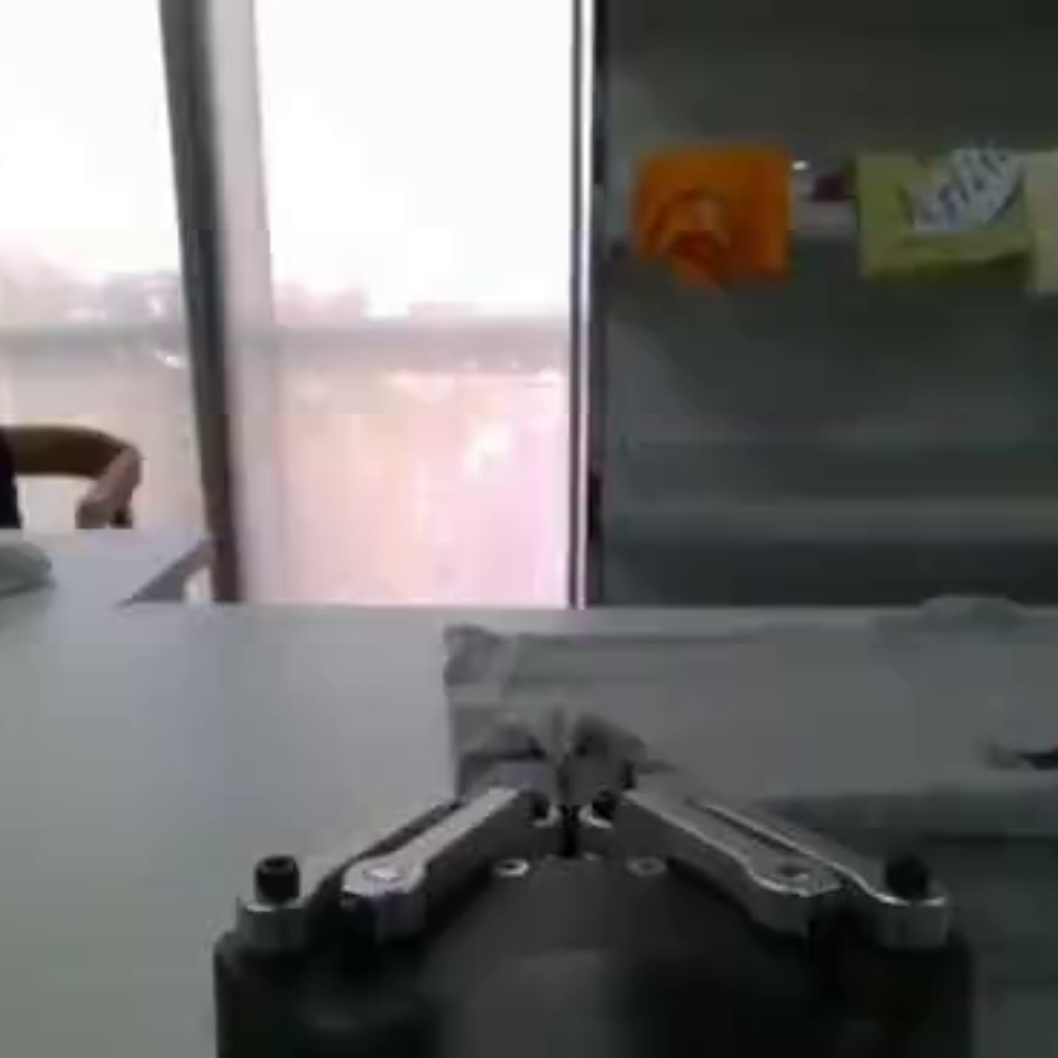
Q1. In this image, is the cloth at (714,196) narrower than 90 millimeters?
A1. no

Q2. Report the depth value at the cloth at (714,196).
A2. 1087 millimeters

